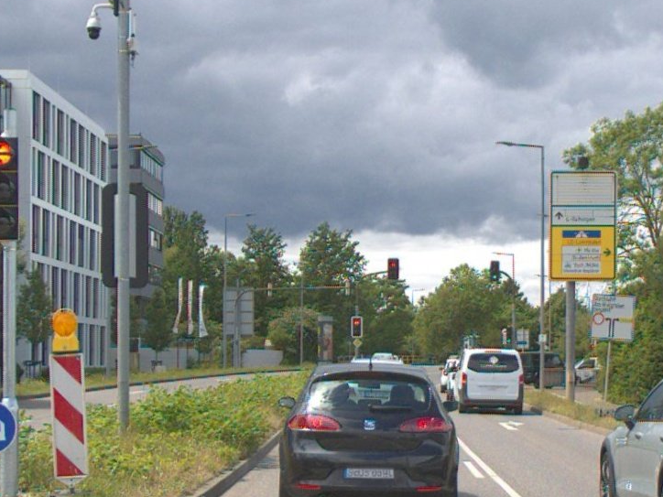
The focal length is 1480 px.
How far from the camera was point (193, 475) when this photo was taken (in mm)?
15579

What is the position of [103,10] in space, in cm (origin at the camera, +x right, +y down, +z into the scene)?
(-316, -315, 2105)

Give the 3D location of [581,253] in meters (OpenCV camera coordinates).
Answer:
(8.30, 0.15, 49.05)

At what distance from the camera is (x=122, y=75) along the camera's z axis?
2083 cm

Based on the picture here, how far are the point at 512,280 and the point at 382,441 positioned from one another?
6021cm

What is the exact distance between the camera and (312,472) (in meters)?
13.3

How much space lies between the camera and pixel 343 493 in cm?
1317

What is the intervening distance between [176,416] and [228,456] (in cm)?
190

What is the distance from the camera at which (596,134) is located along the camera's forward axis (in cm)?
6792

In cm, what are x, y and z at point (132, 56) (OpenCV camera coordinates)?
(-277, -255, 2097)

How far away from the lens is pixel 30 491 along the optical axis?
14.3 metres

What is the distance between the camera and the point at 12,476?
12.6 meters

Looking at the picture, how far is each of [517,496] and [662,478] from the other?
478 centimetres

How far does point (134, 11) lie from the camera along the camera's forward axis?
830 inches

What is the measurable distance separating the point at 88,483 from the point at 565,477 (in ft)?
27.0

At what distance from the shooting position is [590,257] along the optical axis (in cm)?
4901

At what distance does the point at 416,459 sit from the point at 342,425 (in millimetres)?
737

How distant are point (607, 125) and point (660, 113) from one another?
2.43 m
